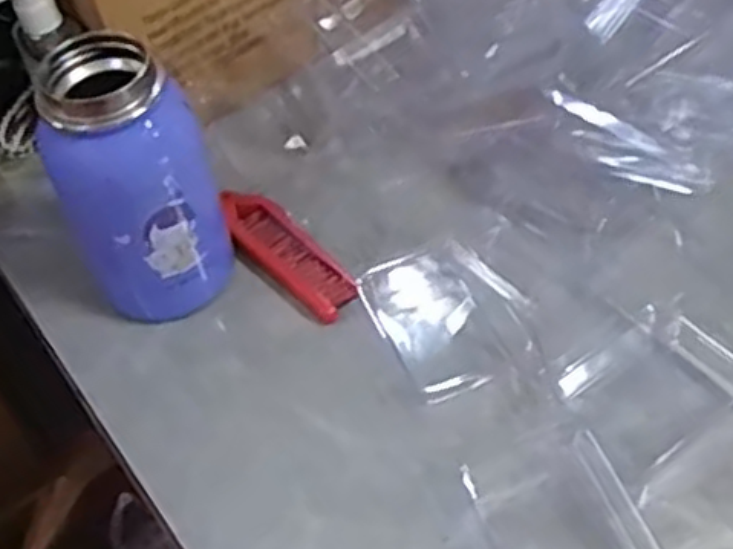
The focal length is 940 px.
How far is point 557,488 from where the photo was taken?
1.385ft

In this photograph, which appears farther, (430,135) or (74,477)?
(74,477)

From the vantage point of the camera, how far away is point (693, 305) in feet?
1.610

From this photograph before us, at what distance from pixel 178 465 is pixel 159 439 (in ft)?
0.060

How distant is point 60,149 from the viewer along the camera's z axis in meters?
0.417

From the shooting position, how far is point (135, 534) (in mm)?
747

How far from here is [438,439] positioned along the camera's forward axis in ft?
1.455

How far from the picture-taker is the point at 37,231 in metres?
0.584

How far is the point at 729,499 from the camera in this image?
16.14 inches

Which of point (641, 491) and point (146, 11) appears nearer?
point (641, 491)

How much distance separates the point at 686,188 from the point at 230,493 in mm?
286

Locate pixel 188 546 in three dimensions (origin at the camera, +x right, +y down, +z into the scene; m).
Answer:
(-0.079, 0.121, 0.415)

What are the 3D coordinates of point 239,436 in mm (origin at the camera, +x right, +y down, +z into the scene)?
(-61, 78, 452)

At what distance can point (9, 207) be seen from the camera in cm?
58.9

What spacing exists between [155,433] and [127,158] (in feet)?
0.440

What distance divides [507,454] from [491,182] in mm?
163

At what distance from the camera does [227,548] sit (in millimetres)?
412

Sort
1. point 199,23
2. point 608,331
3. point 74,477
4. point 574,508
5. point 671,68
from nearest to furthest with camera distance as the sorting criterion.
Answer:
point 574,508
point 608,331
point 671,68
point 199,23
point 74,477

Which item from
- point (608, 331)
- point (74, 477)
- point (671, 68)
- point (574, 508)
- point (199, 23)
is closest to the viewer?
point (574, 508)

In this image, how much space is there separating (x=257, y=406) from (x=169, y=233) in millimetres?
95

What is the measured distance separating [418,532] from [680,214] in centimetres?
22.3

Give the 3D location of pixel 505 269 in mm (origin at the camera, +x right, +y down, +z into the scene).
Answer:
(74, -2, 502)

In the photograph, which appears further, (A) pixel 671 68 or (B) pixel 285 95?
(B) pixel 285 95
